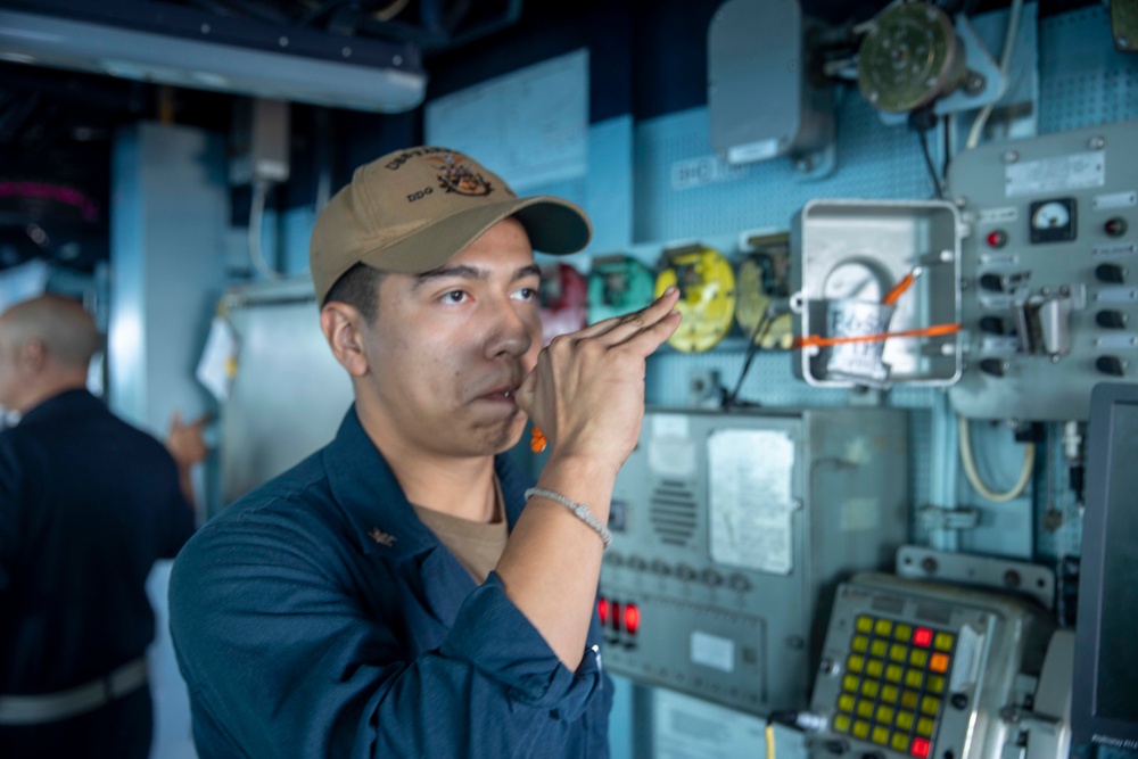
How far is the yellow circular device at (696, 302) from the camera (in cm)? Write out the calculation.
Edges: (694, 244), (694, 353)
Real span ≈ 26.1 cm
Apparent span = 353 − 244 = 109 px
Focal length ≈ 880 px
Depth = focal length × real span ÷ apparent span = 880 × 26.1 ÷ 109 = 210.7 cm
